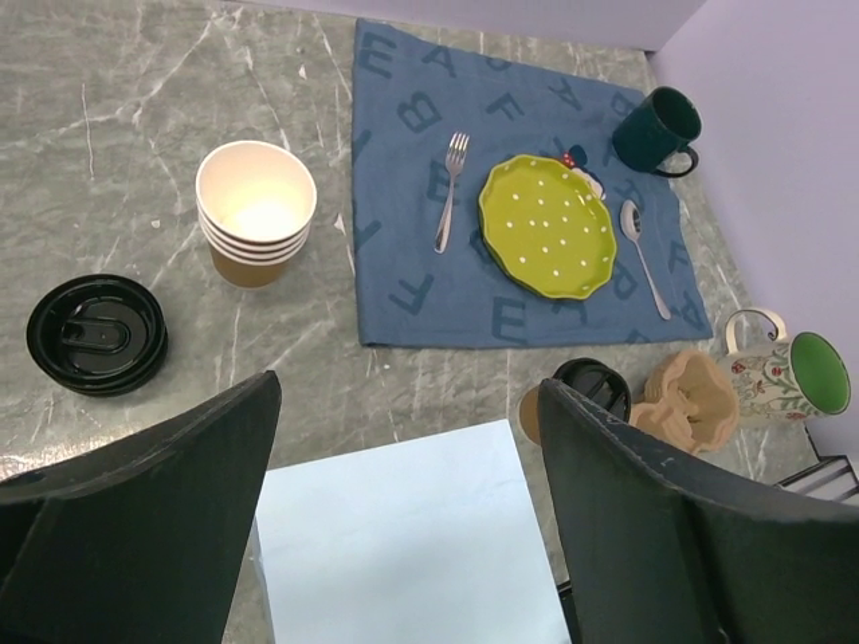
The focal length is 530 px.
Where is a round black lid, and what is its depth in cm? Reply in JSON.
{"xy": [97, 332], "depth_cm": 40.3}
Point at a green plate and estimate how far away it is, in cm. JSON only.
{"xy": [544, 213], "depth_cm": 66.4}
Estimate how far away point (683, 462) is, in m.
0.088
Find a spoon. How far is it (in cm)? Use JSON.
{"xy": [631, 220], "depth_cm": 71.8}
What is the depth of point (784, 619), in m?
0.052
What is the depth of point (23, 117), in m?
0.476
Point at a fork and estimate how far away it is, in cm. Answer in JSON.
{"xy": [458, 148], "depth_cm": 64.8}
